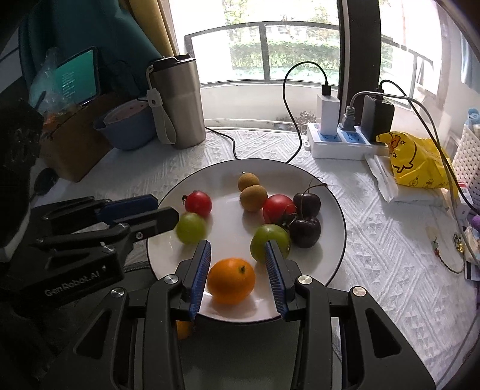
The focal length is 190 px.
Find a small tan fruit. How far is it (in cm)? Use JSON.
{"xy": [254, 196], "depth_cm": 17.7}
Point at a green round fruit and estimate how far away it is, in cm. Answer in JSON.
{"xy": [190, 229], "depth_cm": 16.2}
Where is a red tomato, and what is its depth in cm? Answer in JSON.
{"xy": [197, 202], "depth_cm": 18.0}
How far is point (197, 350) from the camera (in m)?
0.104
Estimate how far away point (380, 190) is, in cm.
17.4
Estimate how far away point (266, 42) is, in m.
1.222
